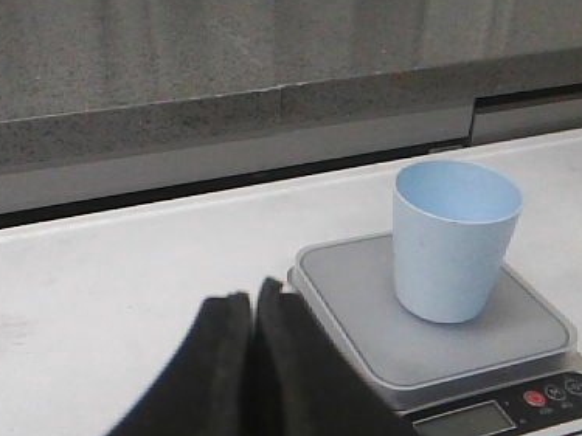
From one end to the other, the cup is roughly 10.1 cm.
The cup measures 6.7 cm across.
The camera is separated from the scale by 44.9 cm.
